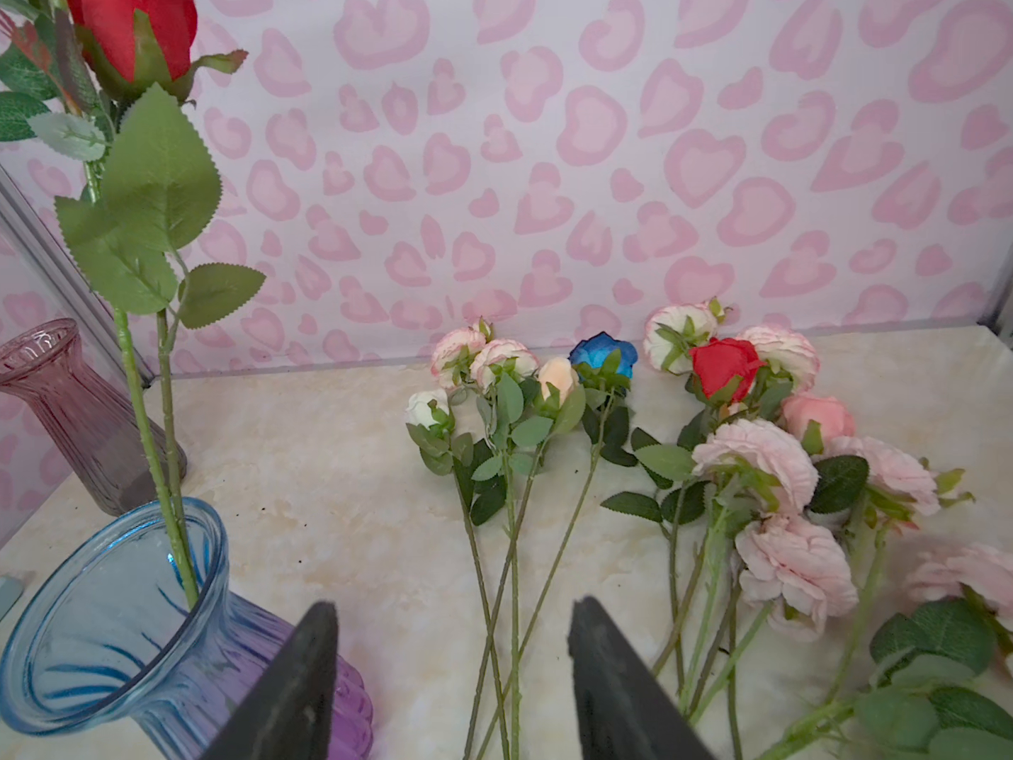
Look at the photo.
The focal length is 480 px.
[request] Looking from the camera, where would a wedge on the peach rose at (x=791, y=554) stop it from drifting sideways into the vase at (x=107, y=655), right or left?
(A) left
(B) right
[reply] A
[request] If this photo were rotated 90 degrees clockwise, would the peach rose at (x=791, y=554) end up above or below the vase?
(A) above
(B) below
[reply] B
